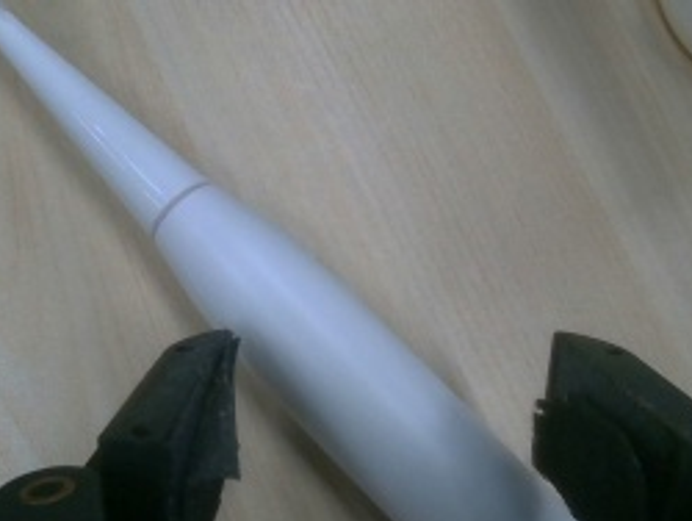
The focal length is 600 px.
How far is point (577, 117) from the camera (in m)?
0.143
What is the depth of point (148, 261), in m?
0.128
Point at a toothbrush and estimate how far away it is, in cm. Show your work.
Location: (474, 508)
Edges: (272, 387), (359, 301)
Apparent size = √((359 - 272)² + (387 - 301)²) = 122 px
True size ≈ 2.3 cm
Distance from the camera = focal length · true size / apparent size = 600 · 2.3 / 122 = 11.3 cm
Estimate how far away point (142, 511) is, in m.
0.065
